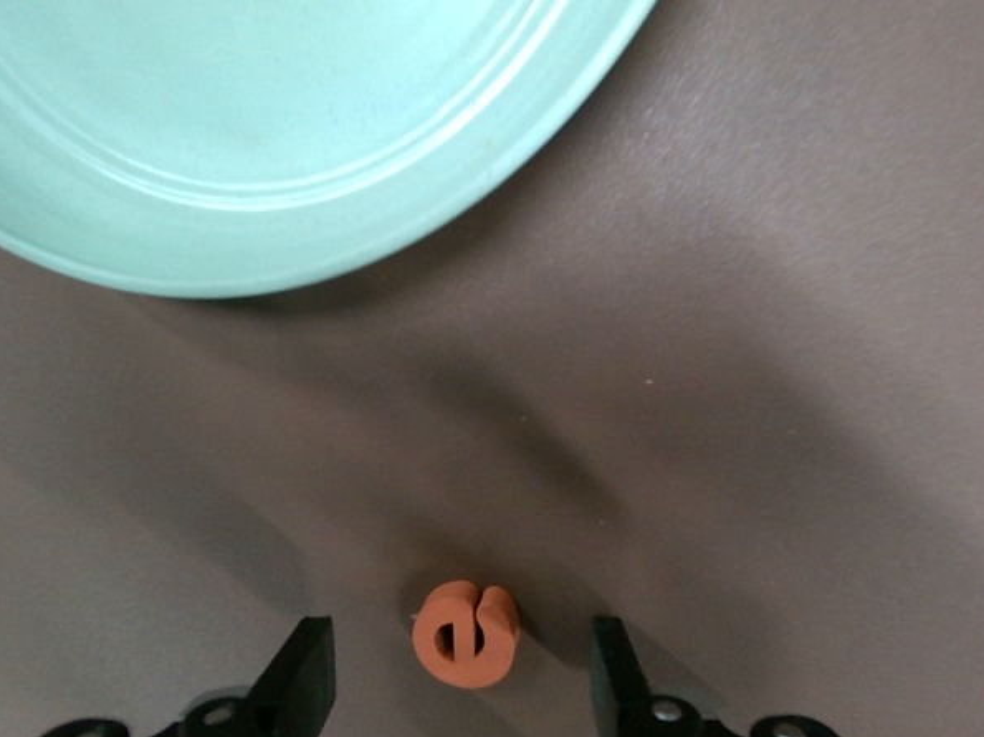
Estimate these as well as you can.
Identify whether the round pale green plate at 167,147 is left or right of the gripper in the image. Tell me briefly.
For the round pale green plate at 167,147, it's left.
Based on the wrist camera, what up or down move of the end effector aligns it with the round pale green plate at 167,147? A rough figure will do. Tell me briefly.
Looks like 119 mm up.
